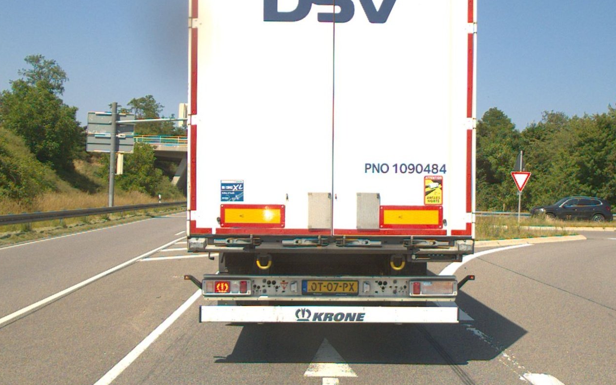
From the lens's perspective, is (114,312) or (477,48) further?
(114,312)

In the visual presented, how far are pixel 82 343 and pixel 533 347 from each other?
467cm

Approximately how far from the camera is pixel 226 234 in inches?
275

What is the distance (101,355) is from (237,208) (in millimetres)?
2058

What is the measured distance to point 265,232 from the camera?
275 inches

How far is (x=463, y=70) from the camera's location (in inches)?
293

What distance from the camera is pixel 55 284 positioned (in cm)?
1334

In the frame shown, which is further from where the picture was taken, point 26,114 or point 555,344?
point 26,114

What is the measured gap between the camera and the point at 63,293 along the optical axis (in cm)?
1224

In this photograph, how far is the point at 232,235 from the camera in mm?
6976

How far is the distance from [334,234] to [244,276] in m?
1.99

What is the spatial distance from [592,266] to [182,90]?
14.4 meters

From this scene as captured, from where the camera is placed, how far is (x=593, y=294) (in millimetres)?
12847

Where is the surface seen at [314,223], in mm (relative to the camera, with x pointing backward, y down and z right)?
(-7277, 272, 60)

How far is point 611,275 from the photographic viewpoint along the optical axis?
16561 mm

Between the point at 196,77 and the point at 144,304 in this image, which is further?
the point at 144,304

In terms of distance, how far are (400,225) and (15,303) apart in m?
6.42

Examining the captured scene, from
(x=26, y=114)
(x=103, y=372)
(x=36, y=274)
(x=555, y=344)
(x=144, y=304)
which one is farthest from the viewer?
(x=26, y=114)

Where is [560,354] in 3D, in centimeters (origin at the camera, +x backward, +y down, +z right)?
(-777, 153, 250)

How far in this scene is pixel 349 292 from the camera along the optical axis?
7325mm

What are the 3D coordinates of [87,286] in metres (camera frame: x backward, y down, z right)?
(-13.15, 1.47, -3.64)

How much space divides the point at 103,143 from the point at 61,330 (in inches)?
1545

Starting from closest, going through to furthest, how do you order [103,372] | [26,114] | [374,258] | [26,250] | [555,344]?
[103,372]
[555,344]
[374,258]
[26,250]
[26,114]
